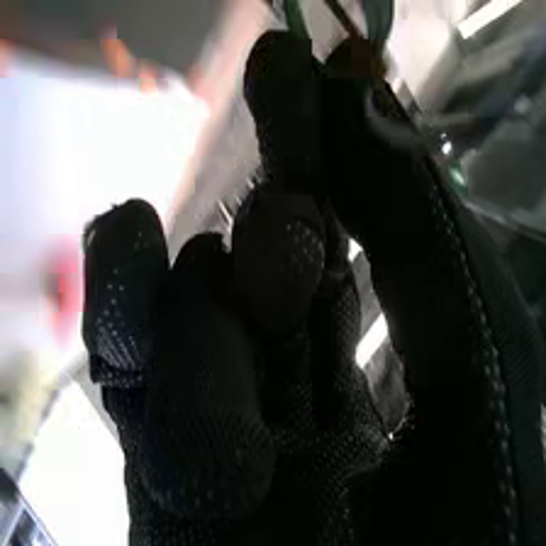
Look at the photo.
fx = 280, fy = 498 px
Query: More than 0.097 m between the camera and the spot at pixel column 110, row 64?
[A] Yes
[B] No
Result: A
